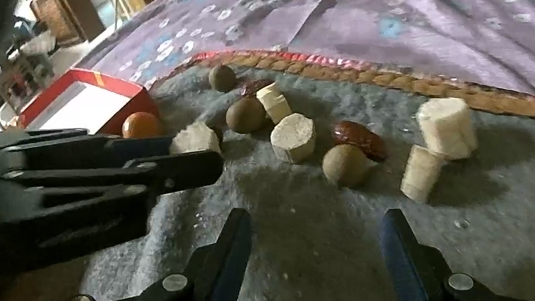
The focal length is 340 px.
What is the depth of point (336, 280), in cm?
14.5
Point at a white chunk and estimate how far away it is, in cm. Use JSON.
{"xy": [420, 176], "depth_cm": 15.2}
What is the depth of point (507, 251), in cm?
13.0
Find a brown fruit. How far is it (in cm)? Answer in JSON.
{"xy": [346, 163], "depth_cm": 16.8}
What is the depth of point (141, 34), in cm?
45.7
